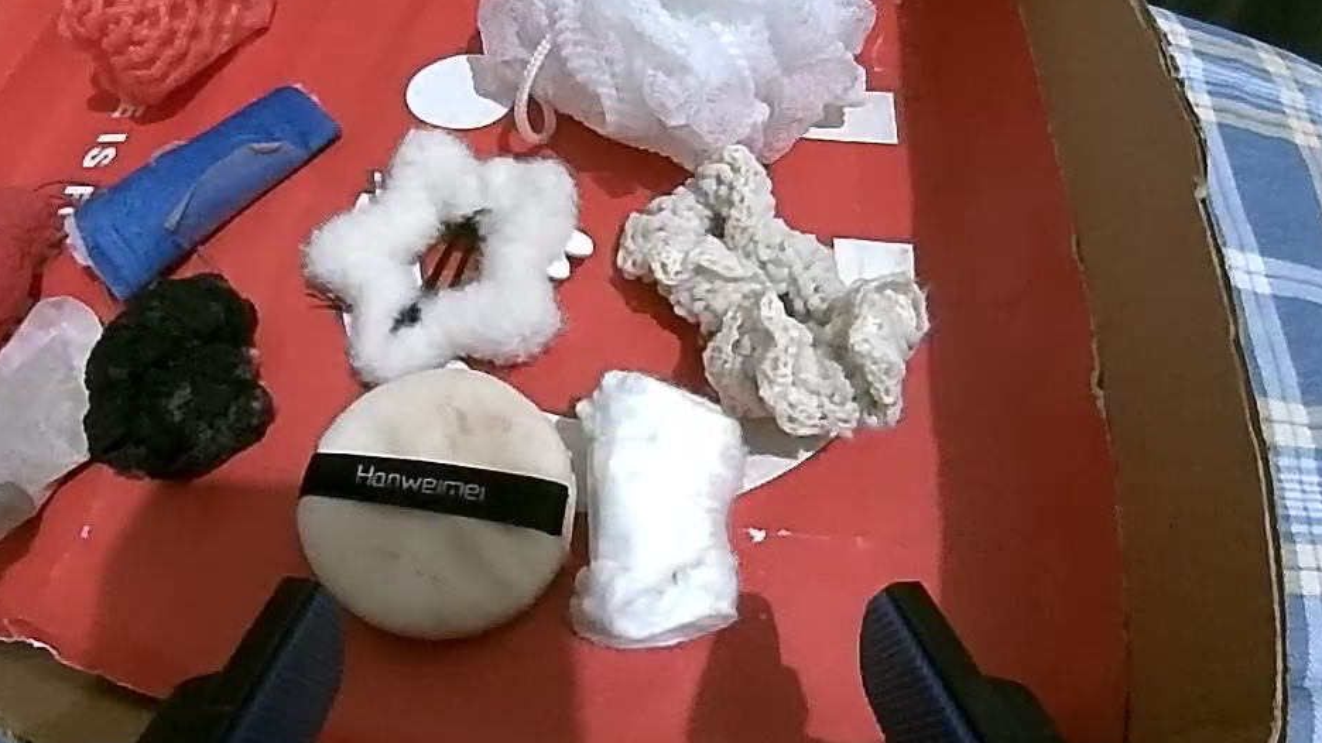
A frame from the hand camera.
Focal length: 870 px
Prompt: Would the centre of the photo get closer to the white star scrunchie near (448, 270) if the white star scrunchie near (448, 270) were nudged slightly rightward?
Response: yes

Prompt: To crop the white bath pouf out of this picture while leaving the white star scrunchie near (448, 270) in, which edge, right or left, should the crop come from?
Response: right

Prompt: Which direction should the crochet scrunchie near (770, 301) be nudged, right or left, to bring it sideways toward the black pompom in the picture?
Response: left

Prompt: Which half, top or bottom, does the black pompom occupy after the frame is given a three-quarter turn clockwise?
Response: bottom

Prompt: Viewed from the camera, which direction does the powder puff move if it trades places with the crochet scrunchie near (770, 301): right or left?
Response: right

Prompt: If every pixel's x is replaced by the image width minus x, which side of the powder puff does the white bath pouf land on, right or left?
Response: left

